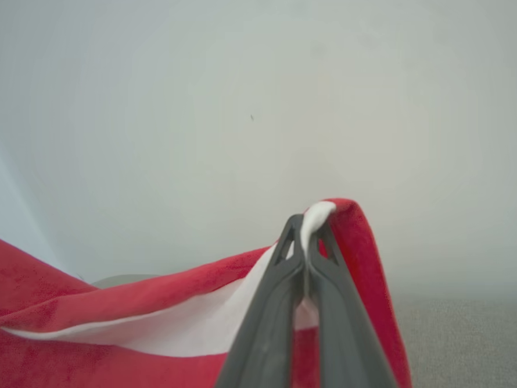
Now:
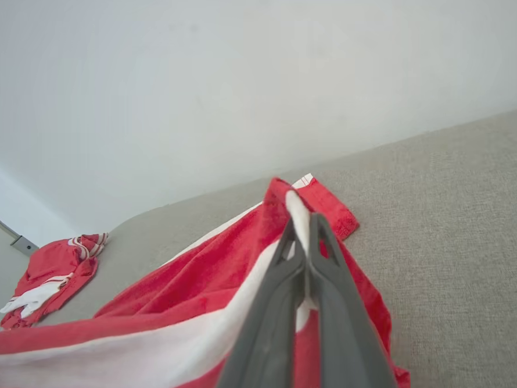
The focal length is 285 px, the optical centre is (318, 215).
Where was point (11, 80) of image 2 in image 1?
[64, 115]
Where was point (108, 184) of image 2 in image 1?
[117, 233]
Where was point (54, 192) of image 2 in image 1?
[61, 223]
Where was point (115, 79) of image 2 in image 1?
[163, 145]
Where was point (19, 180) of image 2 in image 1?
[32, 201]
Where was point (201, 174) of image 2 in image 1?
[215, 254]
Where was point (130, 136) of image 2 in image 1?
[158, 198]
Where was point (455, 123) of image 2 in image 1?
[507, 284]
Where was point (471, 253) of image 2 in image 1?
out of view
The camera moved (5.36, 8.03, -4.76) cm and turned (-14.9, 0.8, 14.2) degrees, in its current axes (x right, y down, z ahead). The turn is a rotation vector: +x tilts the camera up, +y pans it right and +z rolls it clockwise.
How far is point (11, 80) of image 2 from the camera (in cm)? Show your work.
In image 1: (64, 115)
Lens distortion: too large to triangulate
Depth by eye ≈ 65.8 cm
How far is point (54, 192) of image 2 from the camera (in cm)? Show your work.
In image 1: (61, 223)
Lens distortion: too large to triangulate
Depth by eye ≈ 92.6 cm
